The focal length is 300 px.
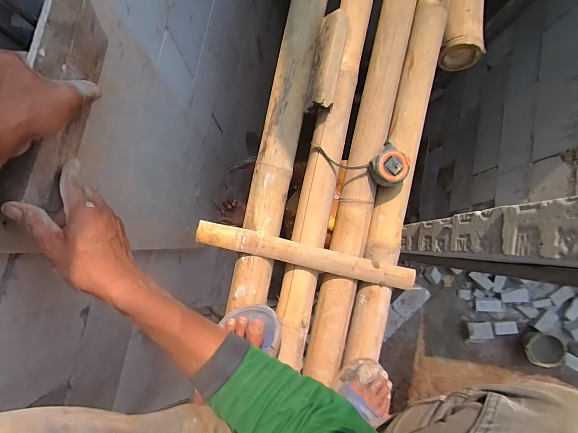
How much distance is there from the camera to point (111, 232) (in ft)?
1.100

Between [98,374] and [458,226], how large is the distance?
890mm

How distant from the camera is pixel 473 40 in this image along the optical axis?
67.3 cm

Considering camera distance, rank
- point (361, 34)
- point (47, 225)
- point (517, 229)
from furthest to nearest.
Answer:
point (361, 34)
point (517, 229)
point (47, 225)

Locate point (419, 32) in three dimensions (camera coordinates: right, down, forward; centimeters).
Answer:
(27.4, -38.6, 62.0)

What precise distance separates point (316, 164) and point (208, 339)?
15.03 inches

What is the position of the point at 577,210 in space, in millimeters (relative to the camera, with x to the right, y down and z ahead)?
(426, -9, 438)

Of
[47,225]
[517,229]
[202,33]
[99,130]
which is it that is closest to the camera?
[47,225]

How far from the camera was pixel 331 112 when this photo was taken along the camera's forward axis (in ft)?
1.952

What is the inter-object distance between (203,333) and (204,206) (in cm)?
78.5

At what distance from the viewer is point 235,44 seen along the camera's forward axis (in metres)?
1.107

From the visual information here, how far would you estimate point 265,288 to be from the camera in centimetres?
57.6

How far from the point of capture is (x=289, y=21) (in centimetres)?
60.3

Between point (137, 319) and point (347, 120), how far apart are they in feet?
1.667

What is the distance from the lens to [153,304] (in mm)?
330

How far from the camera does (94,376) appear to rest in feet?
2.005

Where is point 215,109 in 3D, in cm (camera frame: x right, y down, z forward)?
(-25.5, -37.0, 103.1)

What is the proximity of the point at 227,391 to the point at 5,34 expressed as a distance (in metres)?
0.521

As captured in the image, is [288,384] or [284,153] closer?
[288,384]

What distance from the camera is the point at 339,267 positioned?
1.881 feet

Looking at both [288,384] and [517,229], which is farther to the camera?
[517,229]

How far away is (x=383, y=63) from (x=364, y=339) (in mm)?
561
